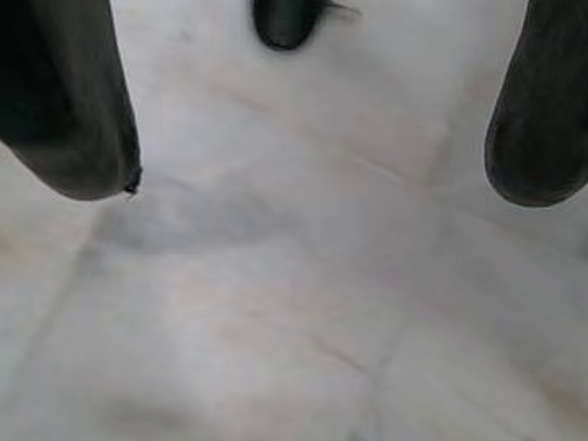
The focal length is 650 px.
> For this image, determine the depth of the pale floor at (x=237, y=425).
About 63.9 centimeters.
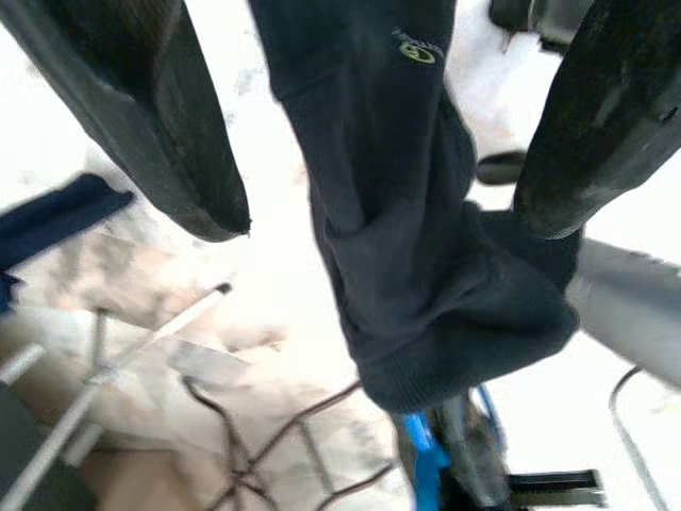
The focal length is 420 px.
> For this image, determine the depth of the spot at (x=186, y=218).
About 8.4 centimeters.
